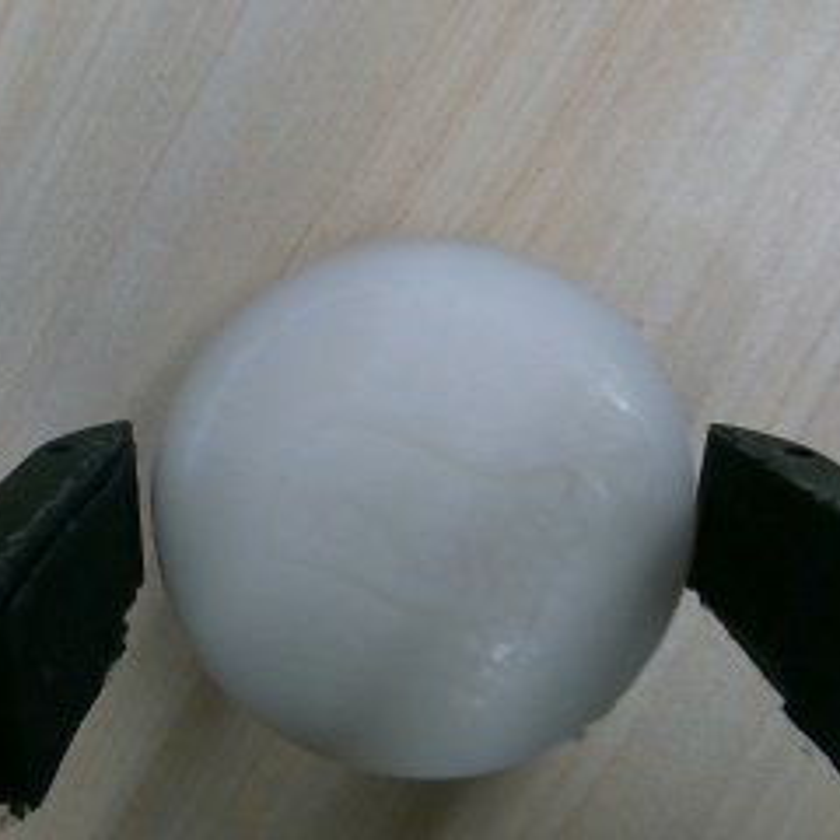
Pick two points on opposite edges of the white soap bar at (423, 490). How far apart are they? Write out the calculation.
Real size ≈ 5.6 cm
Endpoints: (423, 243), (423, 775)
Apparent size = 775 - 243 = 532 px
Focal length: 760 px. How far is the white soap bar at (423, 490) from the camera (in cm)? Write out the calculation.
Distance = focal length · real size / apparent size = 760 · 5.6 / 532 = 8.0 cm
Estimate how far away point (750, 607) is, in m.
0.085
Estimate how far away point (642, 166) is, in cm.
11.7
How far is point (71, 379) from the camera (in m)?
0.121
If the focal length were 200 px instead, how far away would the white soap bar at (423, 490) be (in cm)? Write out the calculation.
Distance = focal length · real size / apparent size = 200 · 5.6 / 532 = 2.1 cm
